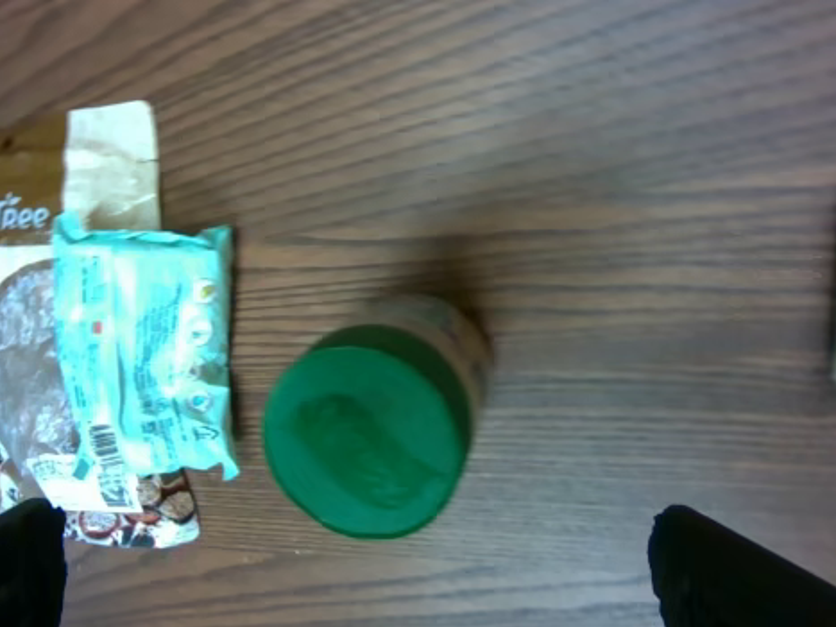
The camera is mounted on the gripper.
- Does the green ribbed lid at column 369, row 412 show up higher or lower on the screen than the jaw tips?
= higher
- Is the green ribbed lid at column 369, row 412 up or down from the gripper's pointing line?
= down
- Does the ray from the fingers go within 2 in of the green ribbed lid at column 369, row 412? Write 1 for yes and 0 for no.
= 1
